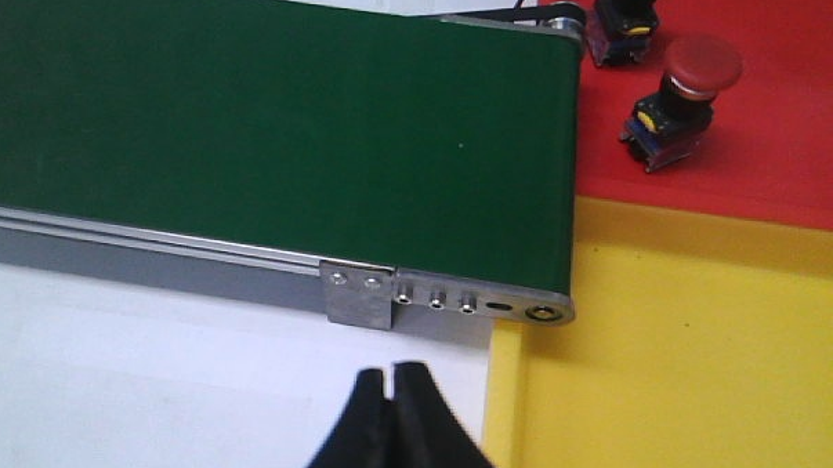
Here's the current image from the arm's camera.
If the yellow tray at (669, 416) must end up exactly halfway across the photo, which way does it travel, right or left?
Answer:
Left.
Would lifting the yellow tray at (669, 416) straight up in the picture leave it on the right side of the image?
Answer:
Yes.
